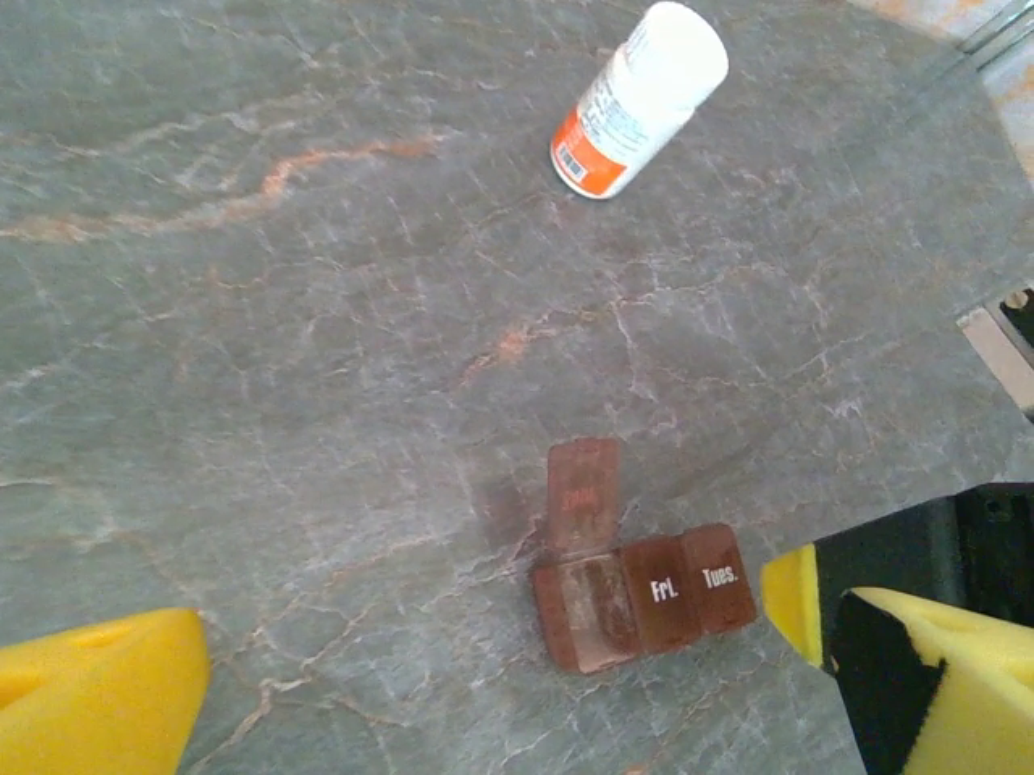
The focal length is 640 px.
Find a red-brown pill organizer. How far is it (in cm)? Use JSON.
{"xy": [616, 604], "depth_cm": 22.4}
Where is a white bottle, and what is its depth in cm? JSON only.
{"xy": [672, 60], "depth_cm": 24.7}
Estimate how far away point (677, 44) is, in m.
0.250
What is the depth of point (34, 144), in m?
0.212
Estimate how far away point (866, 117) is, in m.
0.482
